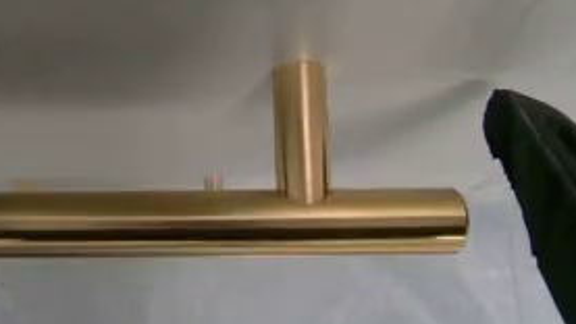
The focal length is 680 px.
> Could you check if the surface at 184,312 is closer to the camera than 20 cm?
no
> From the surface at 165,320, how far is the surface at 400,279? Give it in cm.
roughly 18.6 cm
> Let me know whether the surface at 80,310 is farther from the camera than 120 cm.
no
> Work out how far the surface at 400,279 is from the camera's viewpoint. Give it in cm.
roughly 56.3 cm
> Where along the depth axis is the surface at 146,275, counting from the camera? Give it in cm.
roughly 53.1 cm
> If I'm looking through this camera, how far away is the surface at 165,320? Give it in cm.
roughly 53.0 cm
